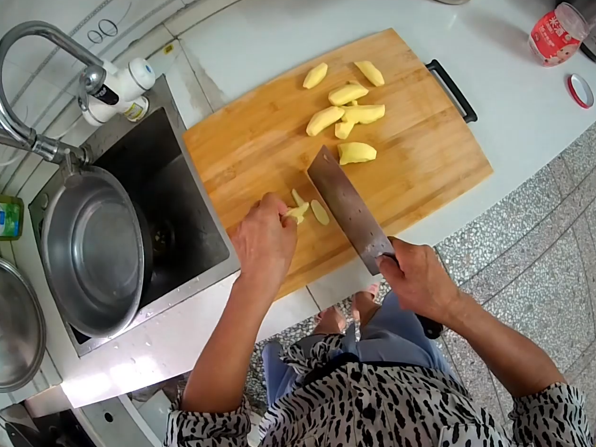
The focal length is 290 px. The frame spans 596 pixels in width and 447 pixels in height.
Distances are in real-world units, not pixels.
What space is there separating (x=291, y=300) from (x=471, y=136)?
0.373m

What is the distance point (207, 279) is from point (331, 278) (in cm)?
19.3

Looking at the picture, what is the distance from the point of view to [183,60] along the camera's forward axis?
471mm

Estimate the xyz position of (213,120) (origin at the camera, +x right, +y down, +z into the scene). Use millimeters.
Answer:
(-135, -163, 430)

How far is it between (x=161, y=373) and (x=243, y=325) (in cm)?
30.0

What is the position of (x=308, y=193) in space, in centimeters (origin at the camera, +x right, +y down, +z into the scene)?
(1.5, -4.1, 40.3)

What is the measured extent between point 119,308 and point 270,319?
38.8 centimetres

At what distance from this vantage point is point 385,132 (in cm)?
39.4

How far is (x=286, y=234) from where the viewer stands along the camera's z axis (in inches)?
13.49

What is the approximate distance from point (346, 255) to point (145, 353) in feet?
1.352

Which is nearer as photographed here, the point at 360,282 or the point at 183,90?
the point at 360,282

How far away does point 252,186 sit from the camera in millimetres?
412

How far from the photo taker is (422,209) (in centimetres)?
38.6

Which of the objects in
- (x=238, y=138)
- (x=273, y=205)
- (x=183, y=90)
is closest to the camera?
(x=273, y=205)

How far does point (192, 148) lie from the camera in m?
0.433

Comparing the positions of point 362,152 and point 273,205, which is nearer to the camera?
point 273,205

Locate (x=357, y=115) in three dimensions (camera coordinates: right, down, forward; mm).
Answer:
(83, -151, 384)

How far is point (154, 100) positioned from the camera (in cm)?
47.2

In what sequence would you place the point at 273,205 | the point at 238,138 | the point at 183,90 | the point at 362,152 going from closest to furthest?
the point at 273,205, the point at 362,152, the point at 238,138, the point at 183,90

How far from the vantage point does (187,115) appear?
0.460 m

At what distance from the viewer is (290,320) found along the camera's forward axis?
421 mm

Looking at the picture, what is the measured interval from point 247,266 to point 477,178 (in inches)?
13.91
